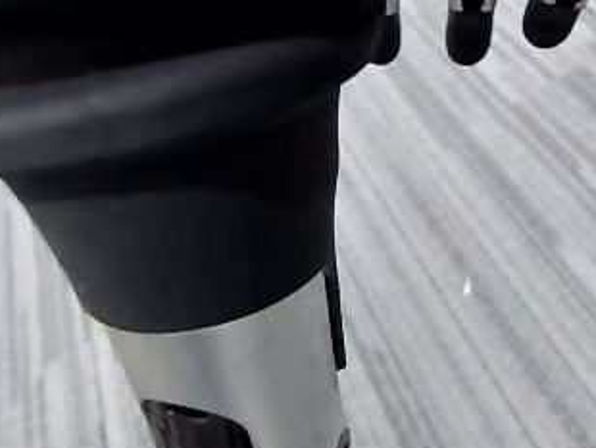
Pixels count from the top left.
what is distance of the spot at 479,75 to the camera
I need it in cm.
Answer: 74.6
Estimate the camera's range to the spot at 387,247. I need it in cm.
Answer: 66.2
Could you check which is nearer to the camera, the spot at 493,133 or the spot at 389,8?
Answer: spot at 389,8
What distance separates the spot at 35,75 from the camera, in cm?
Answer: 5.3
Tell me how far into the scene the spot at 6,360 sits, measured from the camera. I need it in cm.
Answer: 77.8
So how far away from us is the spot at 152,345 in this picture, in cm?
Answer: 6.7
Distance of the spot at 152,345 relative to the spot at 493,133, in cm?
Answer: 68.3
